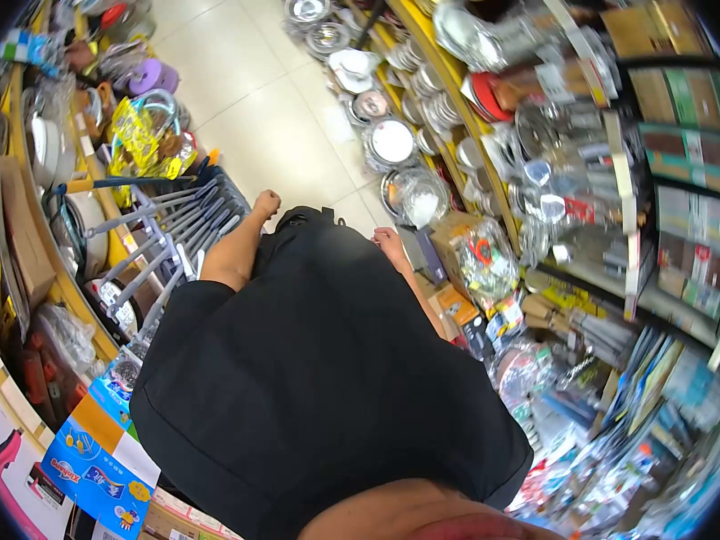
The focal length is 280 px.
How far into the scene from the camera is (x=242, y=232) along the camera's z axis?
0.464m

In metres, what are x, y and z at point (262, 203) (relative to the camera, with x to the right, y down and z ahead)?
(-0.221, -0.151, 0.590)

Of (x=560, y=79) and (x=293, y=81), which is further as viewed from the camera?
(x=293, y=81)

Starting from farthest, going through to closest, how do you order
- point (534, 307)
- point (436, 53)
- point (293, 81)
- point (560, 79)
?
point (293, 81)
point (534, 307)
point (436, 53)
point (560, 79)

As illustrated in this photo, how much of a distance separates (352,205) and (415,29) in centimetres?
91.3

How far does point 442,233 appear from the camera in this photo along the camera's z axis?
120.5 cm

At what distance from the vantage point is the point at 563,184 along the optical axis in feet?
2.143

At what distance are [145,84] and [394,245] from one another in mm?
1335

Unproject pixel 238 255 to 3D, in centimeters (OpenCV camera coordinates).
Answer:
(-19.5, -2.4, 41.6)

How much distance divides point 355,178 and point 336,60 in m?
0.642

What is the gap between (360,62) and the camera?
3.308 feet

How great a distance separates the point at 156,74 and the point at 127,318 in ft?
3.744

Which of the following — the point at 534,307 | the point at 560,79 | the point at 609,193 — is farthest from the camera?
the point at 534,307

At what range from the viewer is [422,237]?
125.7 cm

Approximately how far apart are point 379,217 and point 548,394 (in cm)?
123.8

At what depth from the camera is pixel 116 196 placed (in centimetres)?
62.8

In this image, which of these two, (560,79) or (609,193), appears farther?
(609,193)

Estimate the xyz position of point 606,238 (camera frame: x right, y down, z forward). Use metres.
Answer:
(0.782, -0.100, 0.608)

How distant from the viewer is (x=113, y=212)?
55.2 centimetres

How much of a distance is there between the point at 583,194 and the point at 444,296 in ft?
2.706

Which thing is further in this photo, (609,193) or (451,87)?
(451,87)

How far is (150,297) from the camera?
1.975ft

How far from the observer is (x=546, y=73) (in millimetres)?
448
